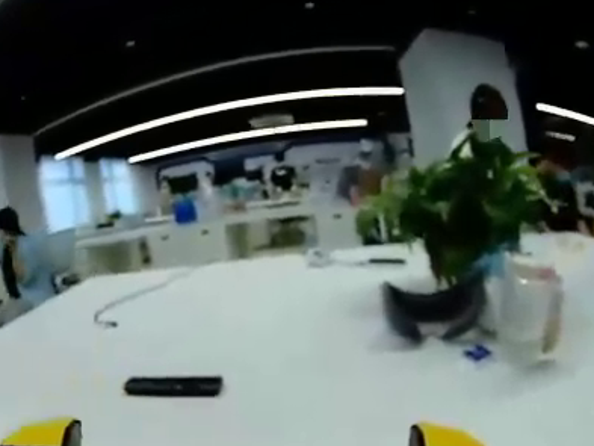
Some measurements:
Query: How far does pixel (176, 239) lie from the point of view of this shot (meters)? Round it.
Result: 2.69 meters
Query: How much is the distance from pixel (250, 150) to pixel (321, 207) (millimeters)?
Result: 1994 millimeters
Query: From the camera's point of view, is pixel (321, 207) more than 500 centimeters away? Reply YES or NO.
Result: NO
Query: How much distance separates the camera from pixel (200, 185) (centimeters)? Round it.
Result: 388 centimeters
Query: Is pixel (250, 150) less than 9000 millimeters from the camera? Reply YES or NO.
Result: YES
